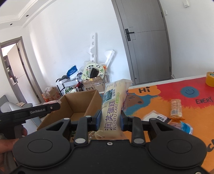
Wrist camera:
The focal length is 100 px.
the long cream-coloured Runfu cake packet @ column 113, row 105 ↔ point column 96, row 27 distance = 6 feet
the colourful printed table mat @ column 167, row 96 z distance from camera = 1 foot
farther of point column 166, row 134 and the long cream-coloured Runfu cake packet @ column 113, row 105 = the long cream-coloured Runfu cake packet @ column 113, row 105
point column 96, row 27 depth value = 5 feet
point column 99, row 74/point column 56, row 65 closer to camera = point column 99, row 74
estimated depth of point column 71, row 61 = 6 feet
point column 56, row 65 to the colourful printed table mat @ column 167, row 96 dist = 7 feet
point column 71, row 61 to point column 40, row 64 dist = 3 feet
